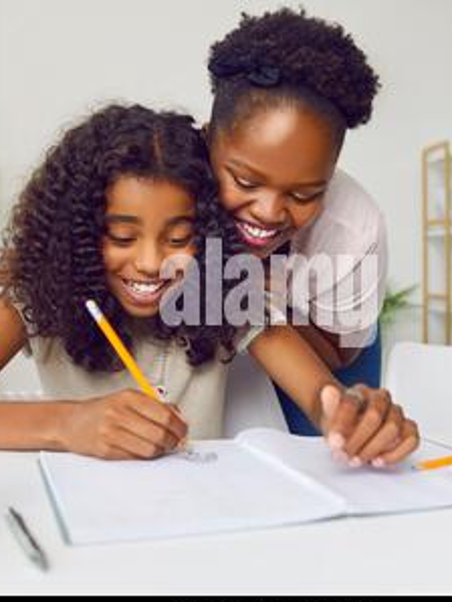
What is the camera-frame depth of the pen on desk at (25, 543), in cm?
58.9
